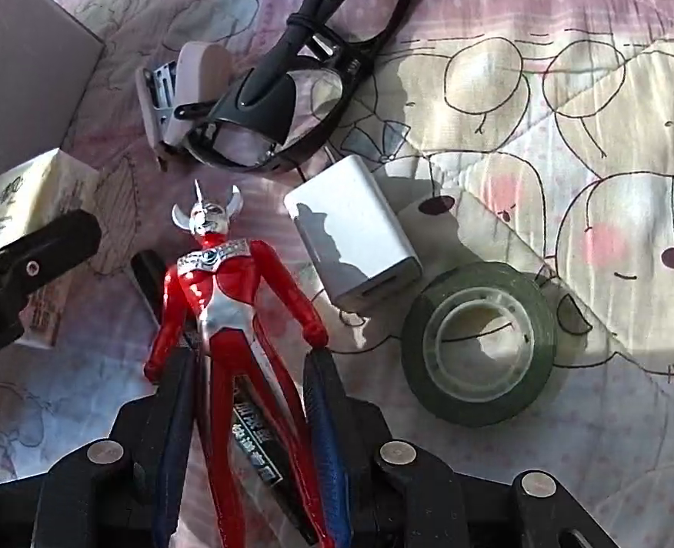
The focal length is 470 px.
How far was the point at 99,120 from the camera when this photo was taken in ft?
0.81

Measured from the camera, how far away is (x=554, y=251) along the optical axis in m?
0.14

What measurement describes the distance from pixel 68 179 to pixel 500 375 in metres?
0.17

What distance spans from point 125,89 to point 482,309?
0.756 ft

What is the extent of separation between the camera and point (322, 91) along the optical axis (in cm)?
18.3

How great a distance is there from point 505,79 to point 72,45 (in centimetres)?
25.9

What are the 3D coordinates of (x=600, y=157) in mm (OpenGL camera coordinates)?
(93, 37, -142)

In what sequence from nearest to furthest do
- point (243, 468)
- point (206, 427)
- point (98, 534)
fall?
1. point (98, 534)
2. point (206, 427)
3. point (243, 468)

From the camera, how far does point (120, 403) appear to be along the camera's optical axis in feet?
0.60

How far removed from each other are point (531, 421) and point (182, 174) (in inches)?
6.91

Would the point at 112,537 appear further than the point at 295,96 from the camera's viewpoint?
No

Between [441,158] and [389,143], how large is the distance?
0.84 inches

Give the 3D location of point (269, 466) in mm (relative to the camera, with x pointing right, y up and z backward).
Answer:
(-19, -62, -143)

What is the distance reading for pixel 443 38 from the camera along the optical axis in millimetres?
177

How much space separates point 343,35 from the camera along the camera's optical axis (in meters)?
0.20

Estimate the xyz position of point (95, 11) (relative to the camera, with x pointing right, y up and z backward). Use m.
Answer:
(-0.183, 0.207, -0.296)

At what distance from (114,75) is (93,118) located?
32 millimetres

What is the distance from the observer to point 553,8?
6.38 inches

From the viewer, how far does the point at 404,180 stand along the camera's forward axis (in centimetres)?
16.7

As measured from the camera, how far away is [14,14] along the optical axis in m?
0.20

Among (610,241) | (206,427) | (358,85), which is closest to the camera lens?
(206,427)
